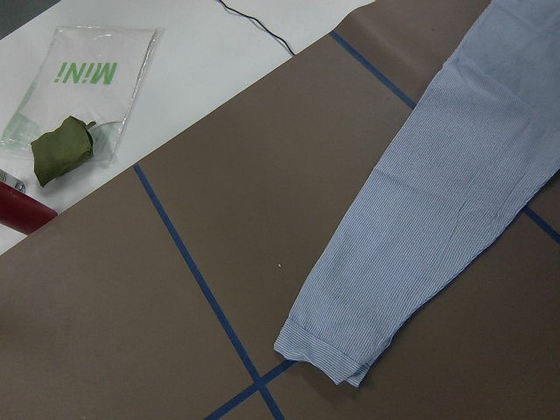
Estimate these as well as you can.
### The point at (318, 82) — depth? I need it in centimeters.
approx. 66.0 centimeters

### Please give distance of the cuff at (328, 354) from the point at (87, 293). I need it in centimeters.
approx. 36.2 centimeters

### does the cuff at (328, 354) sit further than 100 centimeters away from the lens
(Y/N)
N

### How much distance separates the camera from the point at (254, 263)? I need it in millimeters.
approx. 564 millimeters

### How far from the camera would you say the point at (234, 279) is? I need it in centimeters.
approx. 56.2 centimeters

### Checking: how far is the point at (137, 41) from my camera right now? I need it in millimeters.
approx. 937 millimeters

